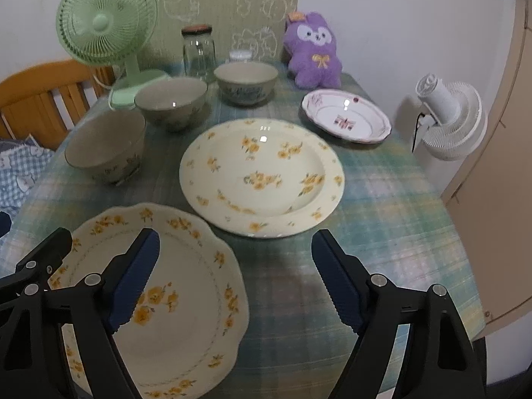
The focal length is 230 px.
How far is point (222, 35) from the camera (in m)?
0.57
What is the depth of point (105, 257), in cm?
21.7
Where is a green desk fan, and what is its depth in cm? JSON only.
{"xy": [107, 13], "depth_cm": 30.7}
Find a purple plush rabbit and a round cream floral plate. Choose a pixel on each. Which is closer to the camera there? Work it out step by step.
Purple plush rabbit: at (315, 64), depth ≈ 48.0 cm
Round cream floral plate: at (256, 177), depth ≈ 31.0 cm
Depths: 31.0 < 48.0
Answer: round cream floral plate
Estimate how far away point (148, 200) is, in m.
0.29
